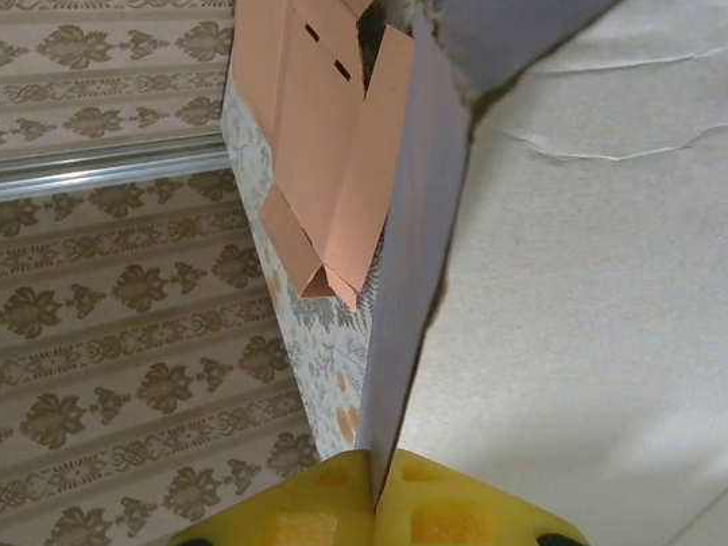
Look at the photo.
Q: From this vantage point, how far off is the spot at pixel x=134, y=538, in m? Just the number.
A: 0.639
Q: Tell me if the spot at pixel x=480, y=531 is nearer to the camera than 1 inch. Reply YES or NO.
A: NO
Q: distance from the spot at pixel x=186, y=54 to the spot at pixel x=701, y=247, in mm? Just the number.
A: 594
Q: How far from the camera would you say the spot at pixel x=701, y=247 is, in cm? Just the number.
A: 15.9
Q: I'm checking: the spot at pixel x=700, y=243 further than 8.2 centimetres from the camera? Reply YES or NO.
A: YES
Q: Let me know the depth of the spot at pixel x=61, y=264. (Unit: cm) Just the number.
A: 70.0
